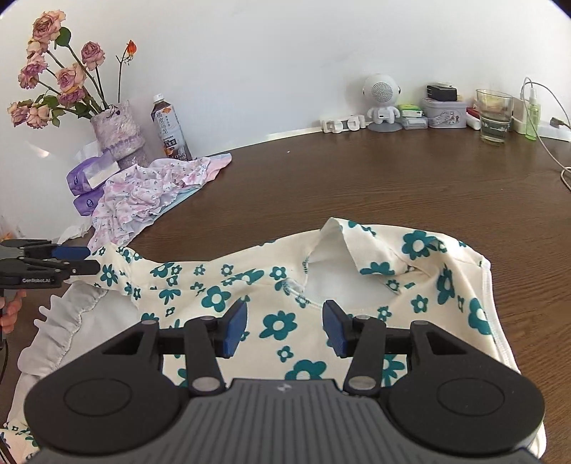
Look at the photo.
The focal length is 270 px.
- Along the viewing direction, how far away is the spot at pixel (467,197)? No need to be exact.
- approx. 29 cm
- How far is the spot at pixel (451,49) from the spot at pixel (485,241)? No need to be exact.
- approx. 55 cm
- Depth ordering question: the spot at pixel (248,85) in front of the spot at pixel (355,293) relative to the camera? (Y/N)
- N
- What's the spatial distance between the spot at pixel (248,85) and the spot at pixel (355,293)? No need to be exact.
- approx. 57 cm
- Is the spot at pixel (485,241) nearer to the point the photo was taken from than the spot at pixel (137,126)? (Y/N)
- Y
